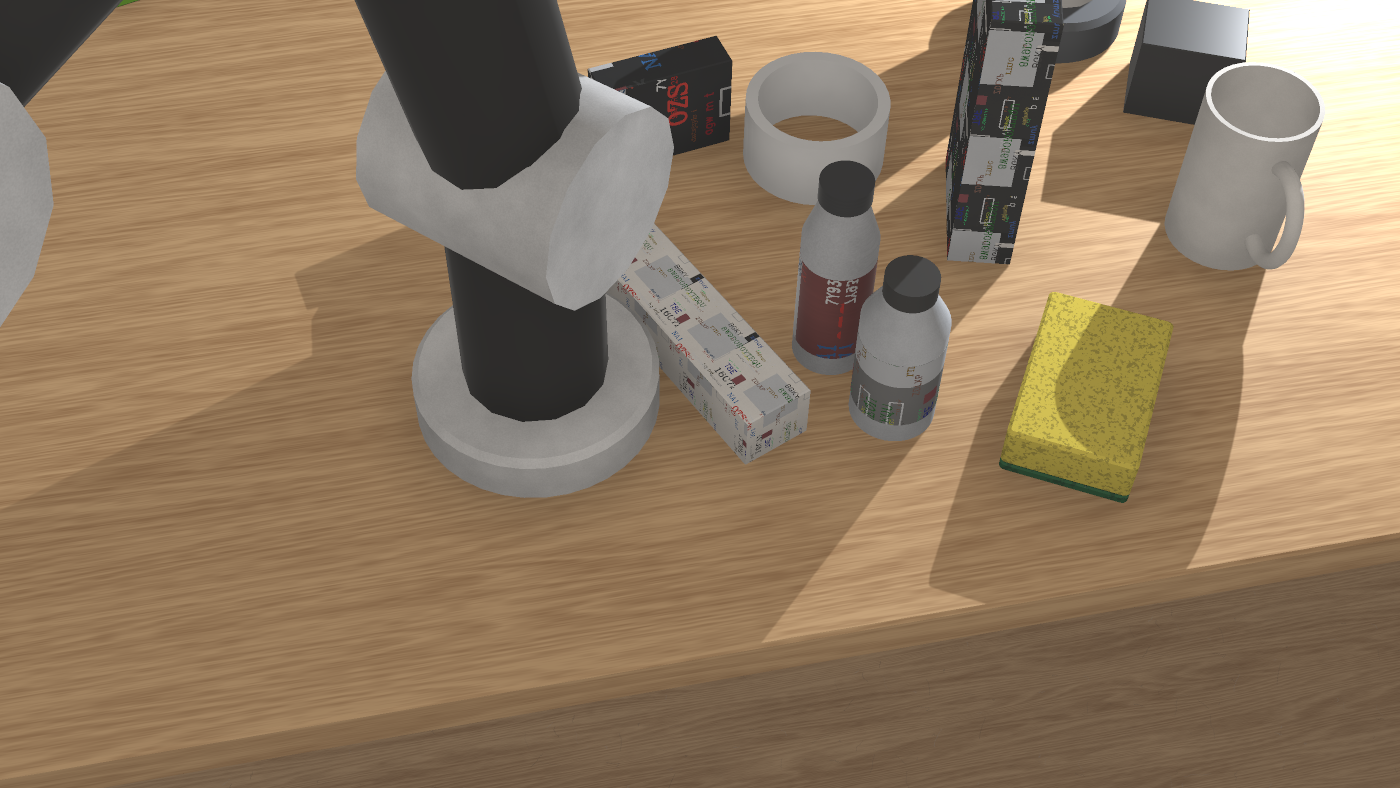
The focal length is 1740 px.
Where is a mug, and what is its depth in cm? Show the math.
Position in the image: (1245, 169)
Opposite edges: (1219, 268), (1283, 67)
Span in the image = √((1283 - 1219)² + (268 - 67)²) = 211 px
Actual span ≈ 12.6 cm
Distance from the camera = focal length × actual span / span in the image = 1740 × 12.6 / 211 = 103.9 cm
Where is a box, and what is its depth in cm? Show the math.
Position in the image: (713, 351)
Opposite edges: (671, 380), (741, 316)
Span in the image = √((741 - 671)² + (380 - 316)²) = 95 px
Actual span ≈ 5.5 cm
Distance from the camera = focal length × actual span / span in the image = 1740 × 5.5 / 95 = 100.7 cm
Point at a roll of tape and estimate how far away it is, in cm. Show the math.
Position in the image: (815, 96)
Opposite edges: (744, 125), (886, 131)
Span in the image = √((886 - 744)² + (131 - 125)²) = 142 px
Actual span ≈ 8.8 cm
Distance from the camera = focal length × actual span / span in the image = 1740 × 8.8 / 142 = 107.8 cm
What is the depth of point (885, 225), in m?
1.100
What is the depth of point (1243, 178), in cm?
102.1
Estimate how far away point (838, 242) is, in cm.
94.1
